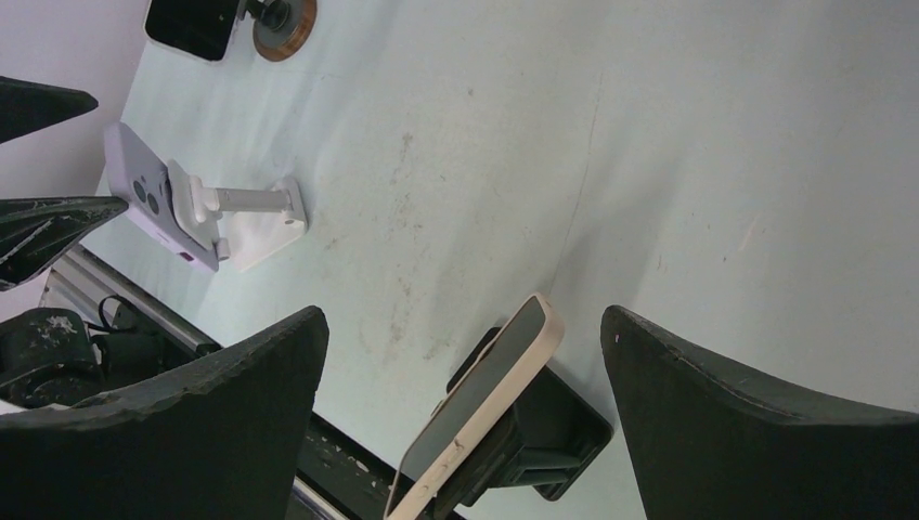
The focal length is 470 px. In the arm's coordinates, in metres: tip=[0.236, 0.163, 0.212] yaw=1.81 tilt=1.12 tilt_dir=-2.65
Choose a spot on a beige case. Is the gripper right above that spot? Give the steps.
Beige case: at (544, 346)
Going straight down, the gripper lands at: (551, 325)
Error right in the image: about -0.004 m
Error up in the image: about -0.010 m
Image right, in the arm's axes = (cos(yaw), sin(yaw)) = (cos(1.81), sin(1.81)) = (-0.237, 0.972)
Image up, in the arm's axes = (-sin(yaw), cos(yaw)) = (-0.972, -0.237)
Move = error right * image right + error up * image up = -0.004 * (-0.237, 0.972) + (-0.010) * (-0.972, -0.237) = (0.011, -0.002) m
New position = tip + move = (0.236, 0.163) + (0.011, -0.002) = (0.247, 0.161) m
Distance to move = sqrt(0.011^2 + (-0.002)^2) = 0.011 m
Lined up (within 0.02 m)? 0.011 < 0.02, so yes
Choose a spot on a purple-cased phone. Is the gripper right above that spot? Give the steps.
Purple-cased phone: at (136, 168)
Going straight down, the gripper lands at: (551, 325)
Error right in the image: about -0.282 m
Error up in the image: about 0.116 m
Image right, in the arm's axes = (cos(yaw), sin(yaw)) = (cos(1.81), sin(1.81)) = (-0.237, 0.972)
Image up, in the arm's axes = (-sin(yaw), cos(yaw)) = (-0.972, -0.237)
Move = error right * image right + error up * image up = -0.282 * (-0.237, 0.972) + 0.116 * (-0.972, -0.237) = (-0.046, -0.302) m
New position = tip + move = (0.236, 0.163) + (-0.046, -0.302) = (0.190, -0.139) m
Distance to move = sqrt((-0.046)^2 + (-0.302)^2) = 0.305 m
Lined up (within 0.02 m)? 0.305 >= 0.02, so no
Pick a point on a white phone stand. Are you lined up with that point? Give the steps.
White phone stand: at (266, 222)
Going straight down, the gripper lands at: (551, 325)
Error right in the image: about -0.323 m
Error up in the image: about 0.115 m
Image right, in the arm's axes = (cos(yaw), sin(yaw)) = (cos(1.81), sin(1.81)) = (-0.237, 0.972)
Image up, in the arm's axes = (-sin(yaw), cos(yaw)) = (-0.972, -0.237)
Move = error right * image right + error up * image up = -0.323 * (-0.237, 0.972) + 0.115 * (-0.972, -0.237) = (-0.035, -0.341) m
New position = tip + move = (0.236, 0.163) + (-0.035, -0.341) = (0.201, -0.178) m
Distance to move = sqrt((-0.035)^2 + (-0.341)^2) = 0.343 m
Lined up (within 0.02 m)? 0.343 >= 0.02, so no
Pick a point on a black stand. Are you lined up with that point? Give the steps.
Black stand: at (549, 436)
Going straight down, the gripper lands at: (551, 325)
Error right in the image: about -0.030 m
Error up in the image: about -0.070 m
Image right, in the arm's axes = (cos(yaw), sin(yaw)) = (cos(1.81), sin(1.81)) = (-0.237, 0.972)
Image up, in the arm's axes = (-sin(yaw), cos(yaw)) = (-0.972, -0.237)
Move = error right * image right + error up * image up = -0.030 * (-0.237, 0.972) + (-0.070) * (-0.972, -0.237) = (0.075, -0.013) m
New position = tip + move = (0.236, 0.163) + (0.075, -0.013) = (0.311, 0.150) m
Distance to move = sqrt(0.075^2 + (-0.013)^2) = 0.076 m
Lined up (within 0.02 m)? 0.076 >= 0.02, so no
